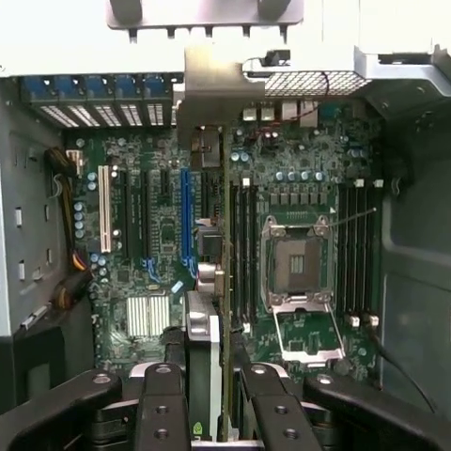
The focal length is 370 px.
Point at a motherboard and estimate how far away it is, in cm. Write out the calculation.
Position in the image: (304, 197)
Edge pixels: (88, 257), (378, 239)
Span in the image = sqrt((378 - 88)^2 + (257 - 239)^2) = 291 px
Real span: about 30.3 cm
Depth = focal length * real span / span in the image = 370 * 30.3 / 291 = 38.5 cm
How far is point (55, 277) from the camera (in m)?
0.337
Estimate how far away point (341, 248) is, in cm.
38.6
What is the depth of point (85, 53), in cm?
22.0
